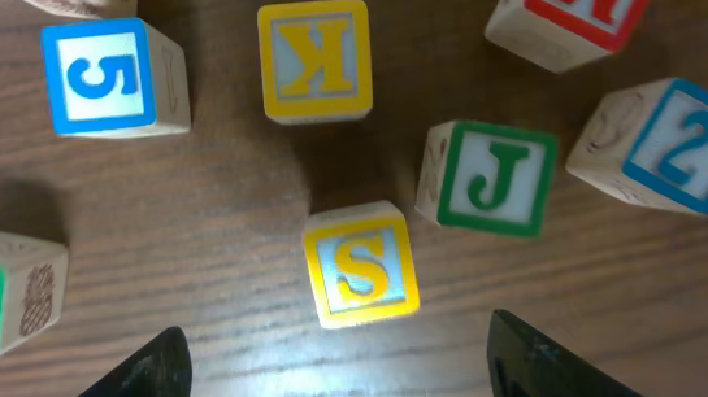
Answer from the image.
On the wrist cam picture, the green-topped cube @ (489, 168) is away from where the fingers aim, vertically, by 1.3 in up.
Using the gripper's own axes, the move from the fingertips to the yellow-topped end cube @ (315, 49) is 0.1 in to the left, 2.4 in up and 2.0 in forward.
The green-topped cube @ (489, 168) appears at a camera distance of 4.6 in.
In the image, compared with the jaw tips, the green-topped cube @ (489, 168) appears higher.
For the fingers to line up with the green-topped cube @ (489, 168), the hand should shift 1.8 in to the right.
